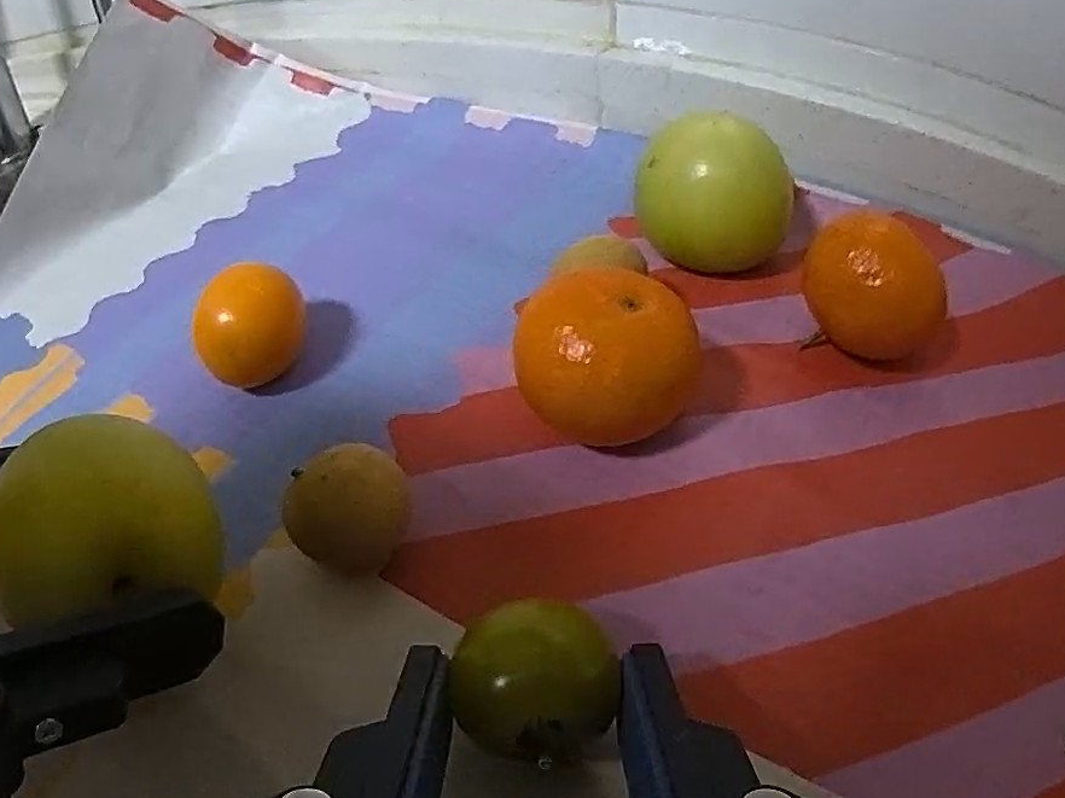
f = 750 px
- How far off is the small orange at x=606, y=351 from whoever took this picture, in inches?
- Around 6.0 inches.
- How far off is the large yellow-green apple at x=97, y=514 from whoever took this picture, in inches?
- Around 4.3 inches.
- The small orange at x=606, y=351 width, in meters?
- I'd say 0.041 meters.
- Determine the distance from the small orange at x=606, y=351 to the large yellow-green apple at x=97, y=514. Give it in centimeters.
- ~10.3 centimeters
